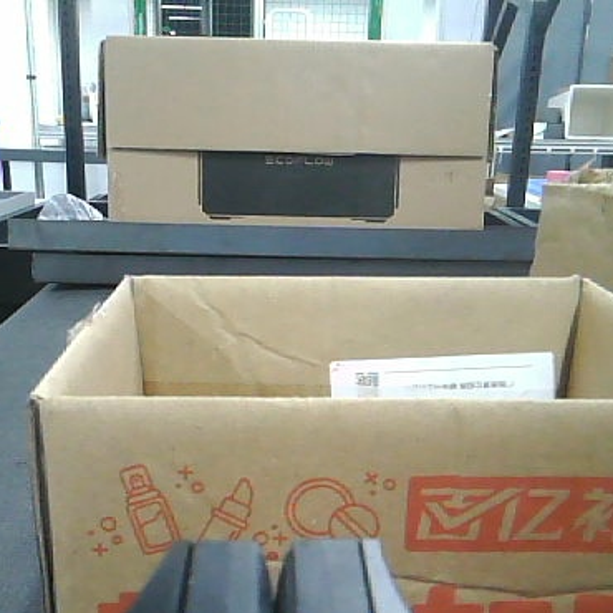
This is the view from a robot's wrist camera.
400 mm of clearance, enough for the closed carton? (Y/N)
Y
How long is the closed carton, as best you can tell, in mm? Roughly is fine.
Approximately 460 mm
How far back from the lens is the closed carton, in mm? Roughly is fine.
Approximately 976 mm
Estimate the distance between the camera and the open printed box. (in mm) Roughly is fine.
Approximately 226 mm
